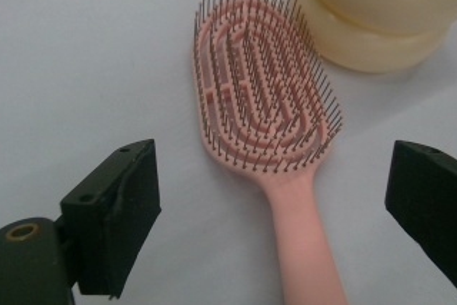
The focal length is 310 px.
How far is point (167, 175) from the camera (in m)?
0.165
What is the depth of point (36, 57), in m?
0.192
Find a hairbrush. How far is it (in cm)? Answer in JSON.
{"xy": [267, 105], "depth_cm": 17.5}
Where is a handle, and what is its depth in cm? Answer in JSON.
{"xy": [313, 292], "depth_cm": 12.2}
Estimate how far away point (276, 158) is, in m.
0.154
